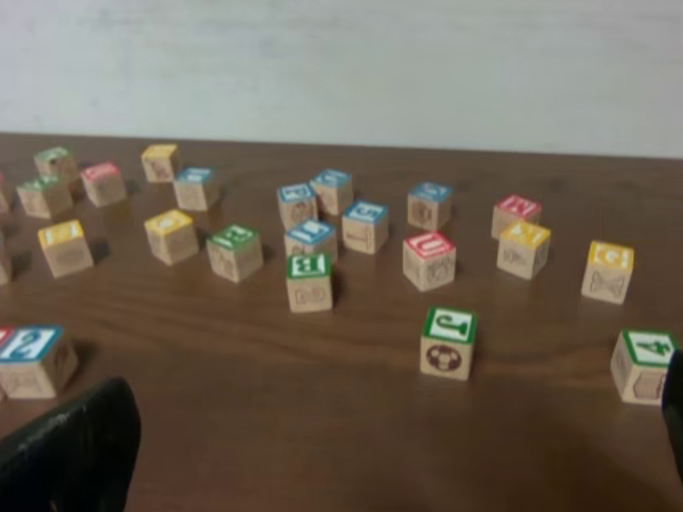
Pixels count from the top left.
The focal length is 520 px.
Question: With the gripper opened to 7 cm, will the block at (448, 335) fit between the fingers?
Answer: yes

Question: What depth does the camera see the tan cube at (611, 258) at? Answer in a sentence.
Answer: Seen from the camera, the tan cube at (611, 258) lies at a depth of 37.3 cm.

